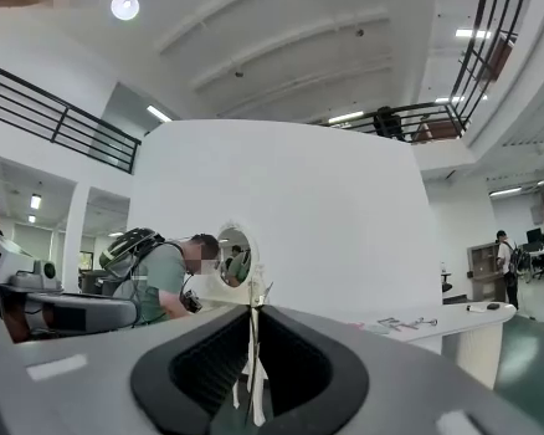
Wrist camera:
### From this vantage point, how far off is the spot at column 378, row 82?
4.63 m, roughly.

### From this vantage point, how far off is the spot at column 316, row 71?
4.53 m, roughly.

### From this vantage point, how far off is the spot at column 345, row 173?
1.53 m, roughly.

### From this vantage point, how far off is the spot at column 401, row 336?
0.74 m, roughly.

### From this vantage point, how far off is the spot at column 424, row 315?
0.93 m, roughly.

### From this vantage point, how far off is the spot at column 97, row 250?
5.97 m, roughly.

### Kindly provide the distance between the spot at column 378, row 82 and the spot at column 101, row 165.
I'd say 7.25 m.

